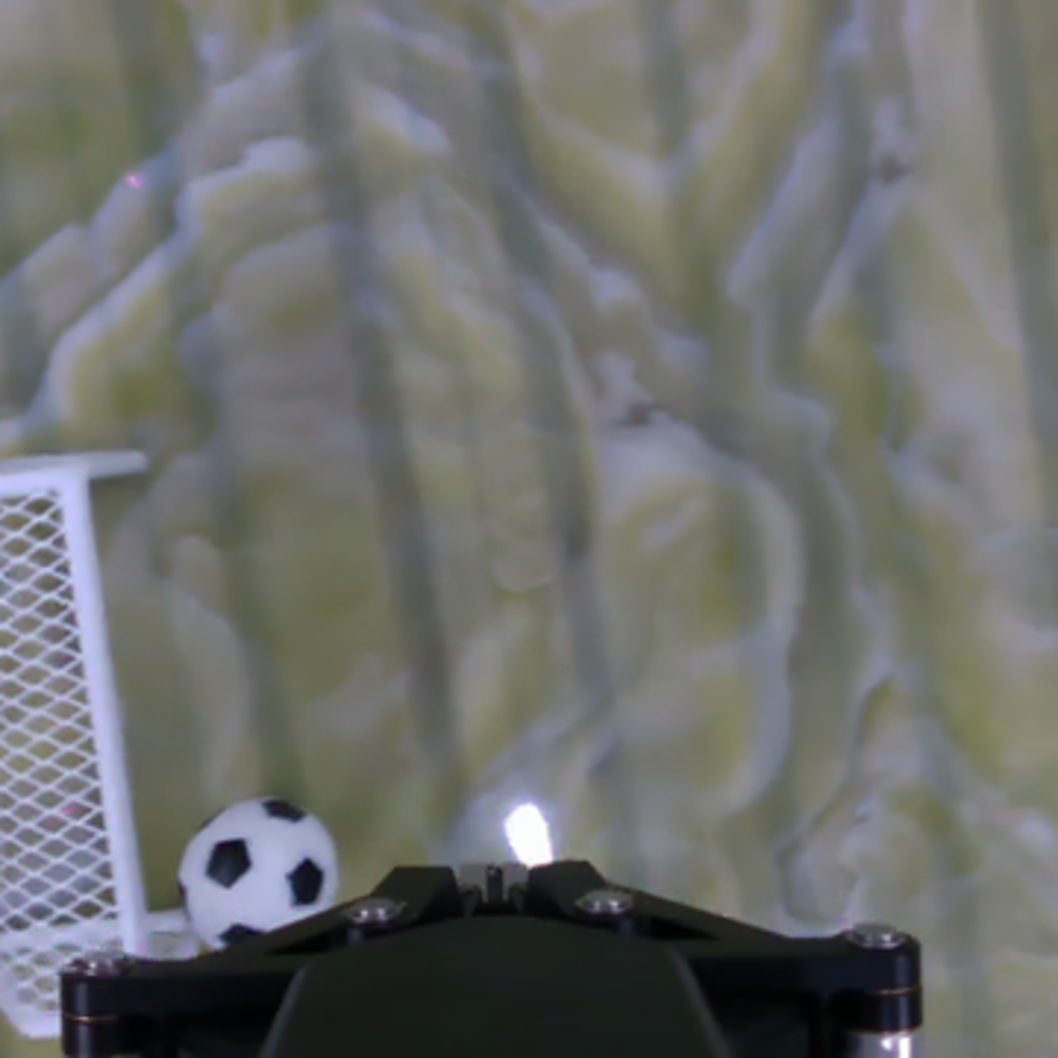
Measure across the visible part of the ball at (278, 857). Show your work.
True size: about 3.3 cm
Opposite edges: (183, 891), (330, 840)
Size in pixels = sqrt((330 - 183)^2 + (891 - 840)^2) = 156 px
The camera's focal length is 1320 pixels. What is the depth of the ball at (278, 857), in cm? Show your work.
Depth = focal length * true size / size in pixels = 1320 * 3.3 / 156 = 27.9 cm
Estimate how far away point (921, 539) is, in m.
0.324
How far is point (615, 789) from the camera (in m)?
0.328
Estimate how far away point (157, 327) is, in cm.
31.4
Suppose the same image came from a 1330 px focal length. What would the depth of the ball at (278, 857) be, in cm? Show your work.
Depth = focal length * true size / size in pixels = 1330 * 3.3 / 156 = 28.1 cm
